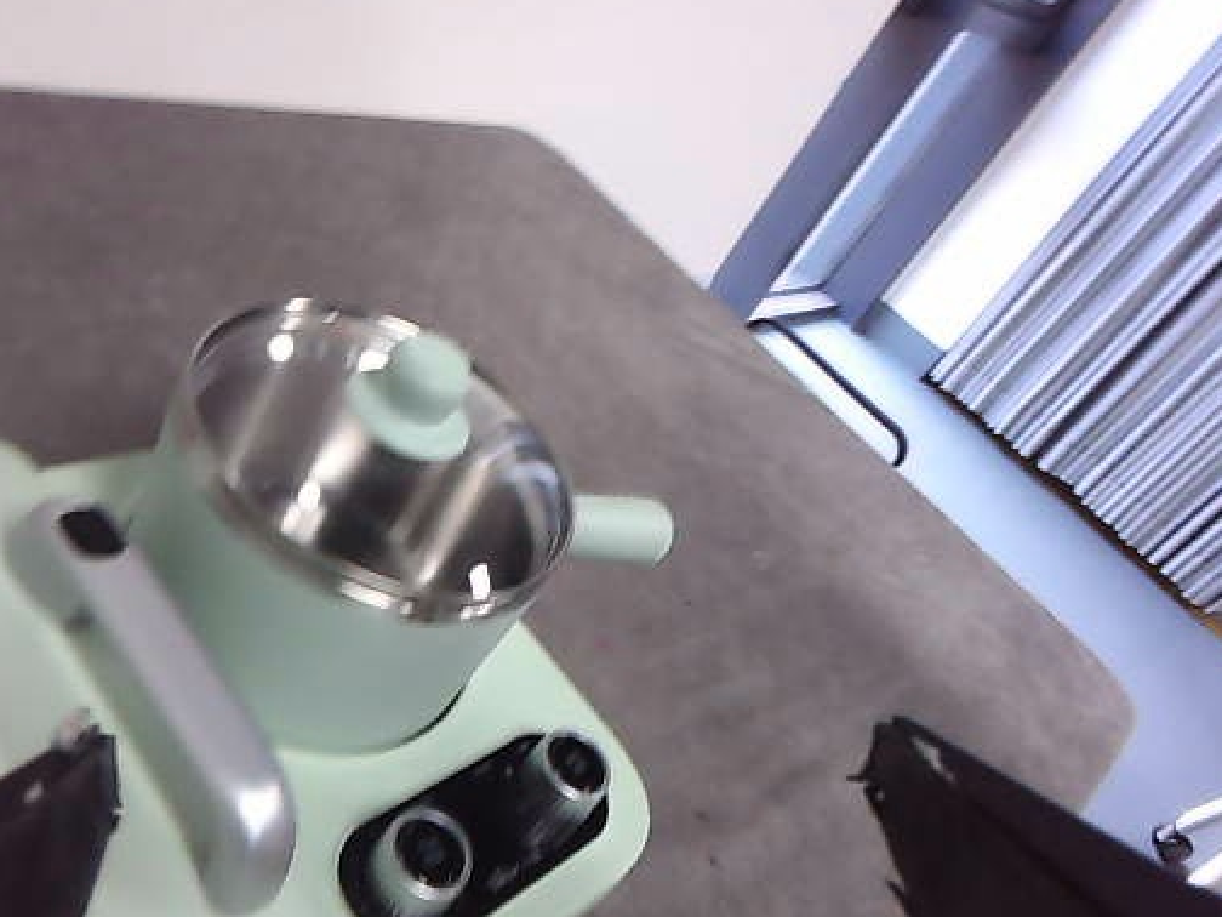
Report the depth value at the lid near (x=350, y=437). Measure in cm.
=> about 39.3 cm
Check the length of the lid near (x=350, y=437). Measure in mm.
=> about 153 mm
